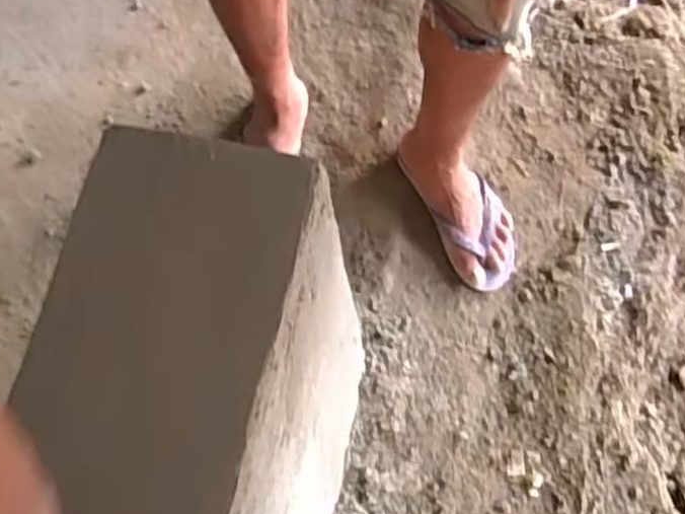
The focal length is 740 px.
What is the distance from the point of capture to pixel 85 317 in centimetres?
38.9

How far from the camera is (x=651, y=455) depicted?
3.397 ft

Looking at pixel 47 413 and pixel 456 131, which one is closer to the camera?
pixel 47 413

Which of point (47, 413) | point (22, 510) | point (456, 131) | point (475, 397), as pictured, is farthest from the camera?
point (475, 397)

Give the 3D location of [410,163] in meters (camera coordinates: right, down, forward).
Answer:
(0.100, -0.135, 1.059)

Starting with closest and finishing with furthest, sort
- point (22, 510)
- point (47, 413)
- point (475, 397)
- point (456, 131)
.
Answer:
point (22, 510)
point (47, 413)
point (456, 131)
point (475, 397)

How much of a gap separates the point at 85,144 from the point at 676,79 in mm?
954

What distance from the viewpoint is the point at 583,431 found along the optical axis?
101.7 cm

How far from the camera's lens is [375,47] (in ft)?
3.92

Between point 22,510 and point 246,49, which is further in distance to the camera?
point 246,49

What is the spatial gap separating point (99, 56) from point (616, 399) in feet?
3.22

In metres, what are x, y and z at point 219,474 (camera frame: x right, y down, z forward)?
(-0.059, 0.105, 0.361)

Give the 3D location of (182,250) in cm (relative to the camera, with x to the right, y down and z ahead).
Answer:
(-8.4, -0.4, 39.4)

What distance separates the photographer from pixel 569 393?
3.372 ft

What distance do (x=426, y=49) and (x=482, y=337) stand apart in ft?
1.42

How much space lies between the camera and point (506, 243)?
1.07 m

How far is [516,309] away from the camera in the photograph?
1.07 m

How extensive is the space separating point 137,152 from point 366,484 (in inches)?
27.66

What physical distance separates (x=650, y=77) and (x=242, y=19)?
2.138 ft

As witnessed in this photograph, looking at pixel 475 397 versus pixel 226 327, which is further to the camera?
pixel 475 397

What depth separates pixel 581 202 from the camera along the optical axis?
111.4 centimetres

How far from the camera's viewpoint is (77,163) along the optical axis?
1198 mm

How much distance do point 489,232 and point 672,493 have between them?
1.446 ft
